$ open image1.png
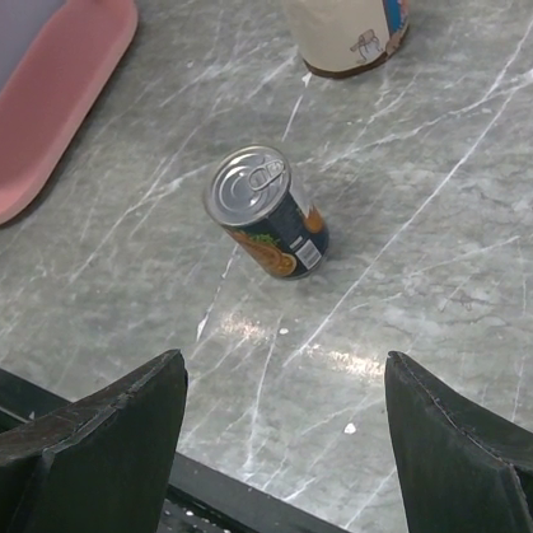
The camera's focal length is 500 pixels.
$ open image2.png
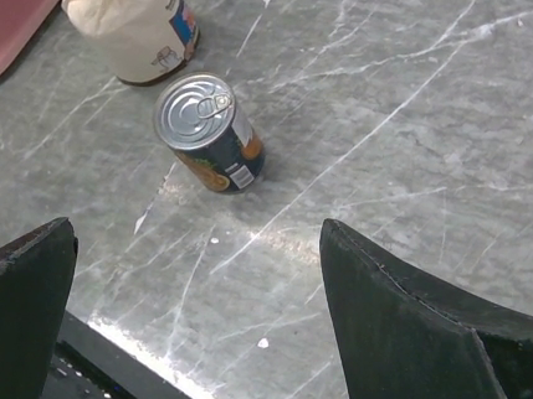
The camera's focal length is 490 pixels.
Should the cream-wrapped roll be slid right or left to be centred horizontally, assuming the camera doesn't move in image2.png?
right
